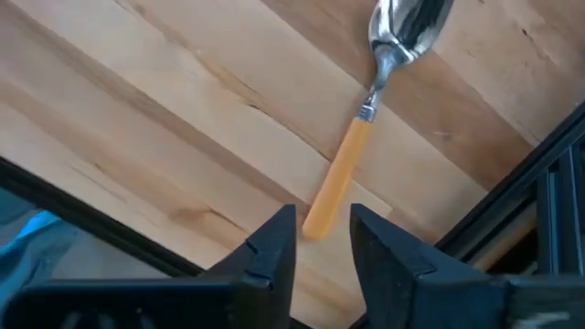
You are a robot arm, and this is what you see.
Prompt: Between the tan handle and the spoon, which is nearer the lens?
Response: The spoon.

Prompt: The tan handle — how long is it?
Response: 96 mm.

Prompt: The tan handle: how wide?
Response: 17 mm.

